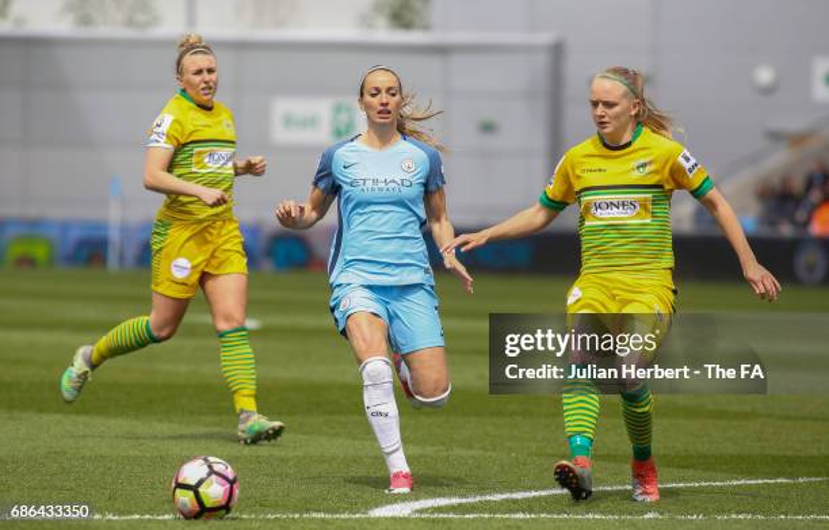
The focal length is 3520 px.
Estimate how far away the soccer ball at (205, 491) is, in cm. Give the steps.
Edges: (171, 487), (239, 487)
Real size ≈ 28.6 cm
Size in the image = 239 - 171 = 68 px
Depth = focal length * real size / size in the image = 3520 * 28.6 / 68 = 1480.5 cm
